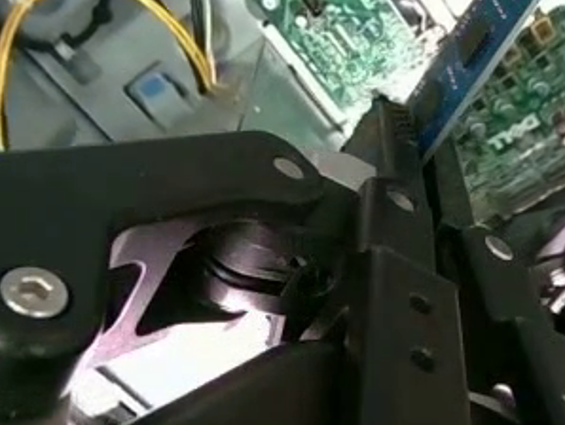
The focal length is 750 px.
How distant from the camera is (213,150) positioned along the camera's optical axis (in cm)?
11.2

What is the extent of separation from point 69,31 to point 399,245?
29.5 centimetres

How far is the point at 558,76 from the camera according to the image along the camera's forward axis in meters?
0.35

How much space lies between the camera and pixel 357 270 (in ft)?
0.33

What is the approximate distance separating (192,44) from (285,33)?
0.147ft

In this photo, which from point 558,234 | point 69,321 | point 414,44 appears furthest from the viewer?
point 414,44

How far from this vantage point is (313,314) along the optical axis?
115 mm

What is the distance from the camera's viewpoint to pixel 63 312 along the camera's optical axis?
76 millimetres

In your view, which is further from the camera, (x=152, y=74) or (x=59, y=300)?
(x=152, y=74)

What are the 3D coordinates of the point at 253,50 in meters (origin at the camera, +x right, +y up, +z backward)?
(-0.013, 0.076, -0.354)

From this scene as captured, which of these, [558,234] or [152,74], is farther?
[152,74]

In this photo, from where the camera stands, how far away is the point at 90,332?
7.6 cm

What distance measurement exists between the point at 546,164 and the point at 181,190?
309 millimetres

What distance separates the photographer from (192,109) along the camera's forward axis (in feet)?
1.14

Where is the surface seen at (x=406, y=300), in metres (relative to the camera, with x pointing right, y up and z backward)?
(0.016, -0.011, -0.093)

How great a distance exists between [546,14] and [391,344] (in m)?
0.29

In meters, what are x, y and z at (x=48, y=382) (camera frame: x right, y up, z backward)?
(-0.022, -0.016, -0.075)

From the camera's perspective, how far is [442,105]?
15.6cm

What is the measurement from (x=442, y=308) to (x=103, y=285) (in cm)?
4.2

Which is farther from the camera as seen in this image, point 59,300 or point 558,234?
point 558,234

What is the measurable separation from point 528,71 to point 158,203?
0.957 ft

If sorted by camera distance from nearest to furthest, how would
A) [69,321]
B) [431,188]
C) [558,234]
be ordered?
[69,321]
[431,188]
[558,234]

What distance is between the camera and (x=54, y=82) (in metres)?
0.38
